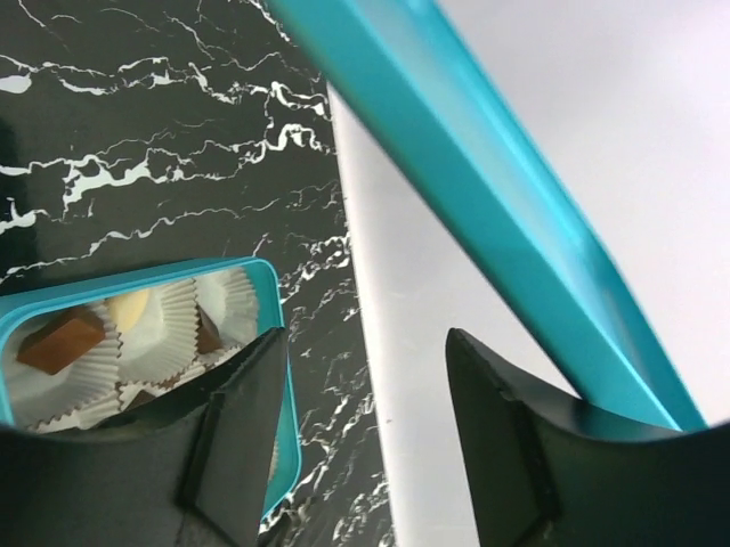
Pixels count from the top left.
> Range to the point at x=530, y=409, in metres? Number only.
0.078
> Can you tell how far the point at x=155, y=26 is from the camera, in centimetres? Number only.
30.5
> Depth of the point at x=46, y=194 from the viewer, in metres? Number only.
0.241
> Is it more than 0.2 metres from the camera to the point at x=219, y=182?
Yes
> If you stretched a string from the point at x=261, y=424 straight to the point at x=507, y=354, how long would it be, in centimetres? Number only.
48.2
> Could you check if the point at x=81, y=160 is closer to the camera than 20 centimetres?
No
